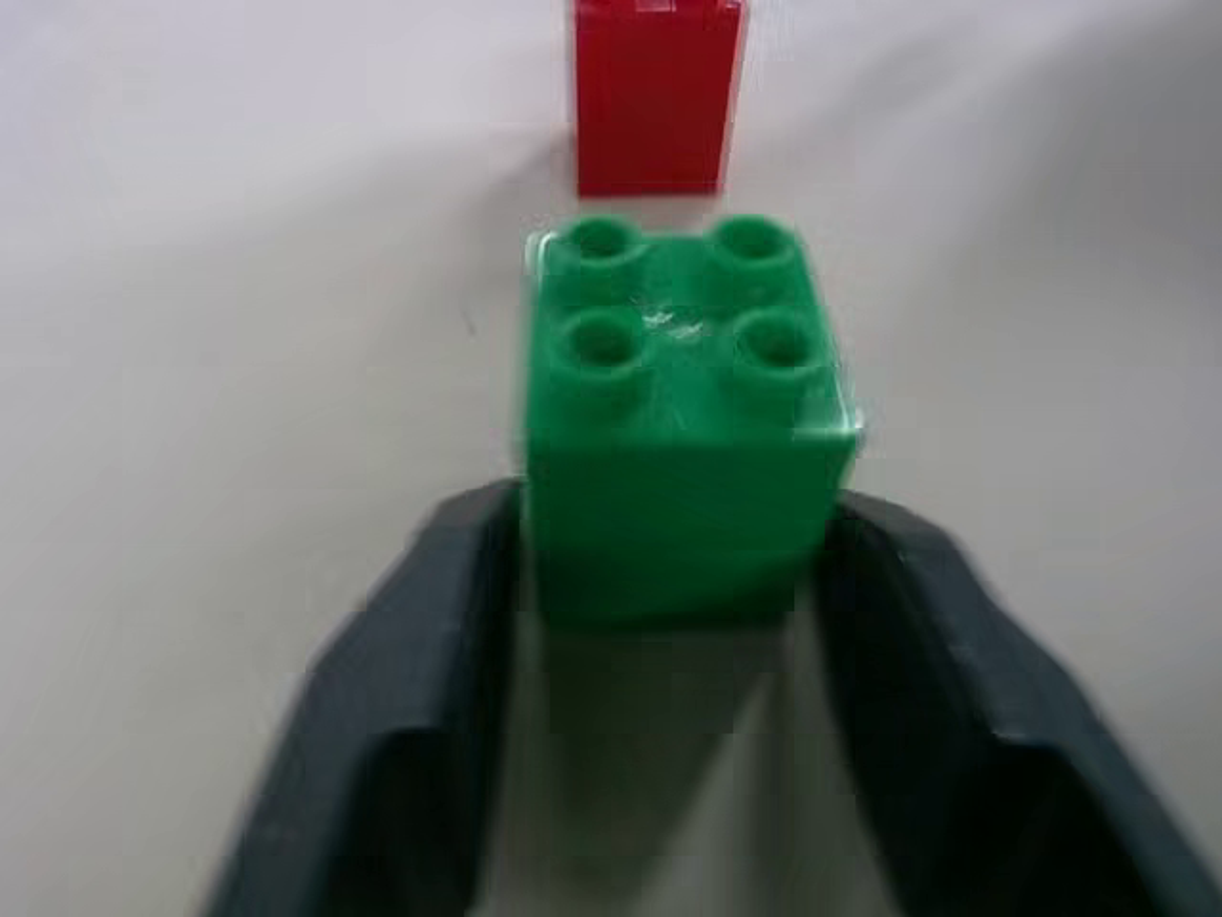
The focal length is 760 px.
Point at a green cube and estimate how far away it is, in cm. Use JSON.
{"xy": [694, 421], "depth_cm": 7.4}
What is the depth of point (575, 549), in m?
0.086
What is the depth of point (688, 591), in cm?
9.3
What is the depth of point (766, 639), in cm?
9.3
